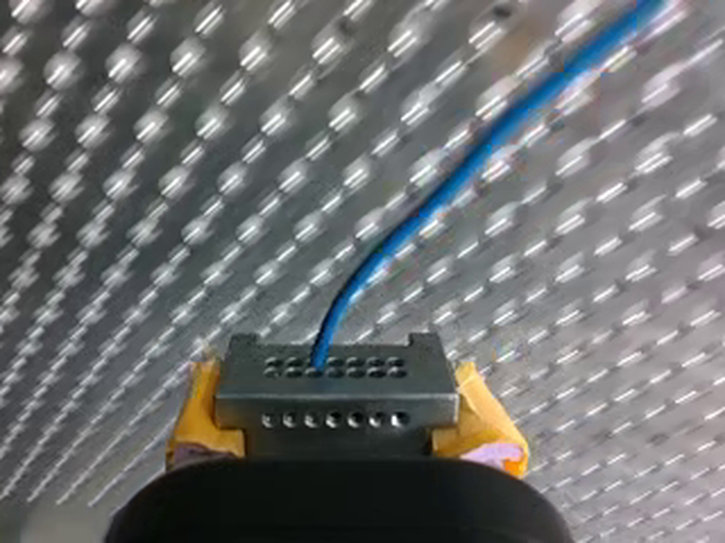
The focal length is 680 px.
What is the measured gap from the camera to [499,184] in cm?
20.1

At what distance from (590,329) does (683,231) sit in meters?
0.046

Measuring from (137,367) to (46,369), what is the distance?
0.151 feet

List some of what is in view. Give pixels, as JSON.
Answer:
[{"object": "blue cable", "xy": [472, 170]}]

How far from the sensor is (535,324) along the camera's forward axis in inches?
9.28

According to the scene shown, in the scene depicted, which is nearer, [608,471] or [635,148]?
[635,148]

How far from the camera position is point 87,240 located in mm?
239

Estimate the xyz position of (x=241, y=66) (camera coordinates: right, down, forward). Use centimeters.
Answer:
(-3.3, -5.6, 18.6)

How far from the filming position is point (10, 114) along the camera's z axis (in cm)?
20.7

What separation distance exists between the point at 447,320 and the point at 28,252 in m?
0.155

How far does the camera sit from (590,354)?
0.241m

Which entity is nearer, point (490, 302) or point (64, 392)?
point (490, 302)

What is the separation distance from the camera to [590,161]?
19.2 centimetres

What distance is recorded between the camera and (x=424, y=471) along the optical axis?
8.1 centimetres

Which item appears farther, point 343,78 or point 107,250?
point 107,250

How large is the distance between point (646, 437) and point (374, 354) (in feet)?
0.603

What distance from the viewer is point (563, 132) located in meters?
0.188

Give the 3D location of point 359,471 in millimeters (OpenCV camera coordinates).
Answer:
(0, 24, 81)
